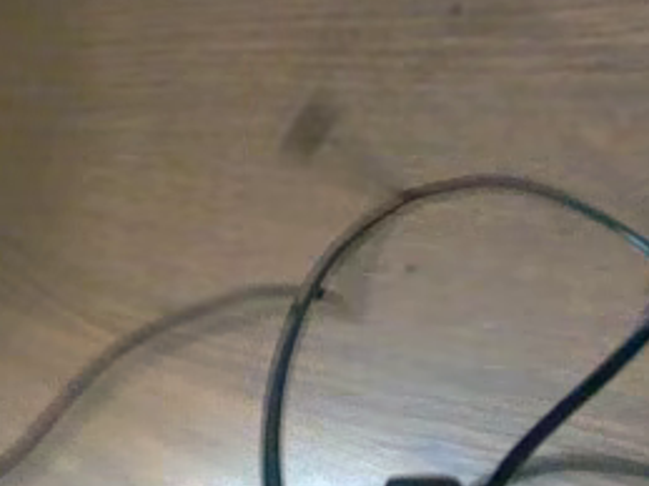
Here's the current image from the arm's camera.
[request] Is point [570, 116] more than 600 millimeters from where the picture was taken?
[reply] Nope.
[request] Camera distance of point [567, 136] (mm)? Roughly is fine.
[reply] 344 millimeters.
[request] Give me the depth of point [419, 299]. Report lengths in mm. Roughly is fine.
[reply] 384 millimeters.
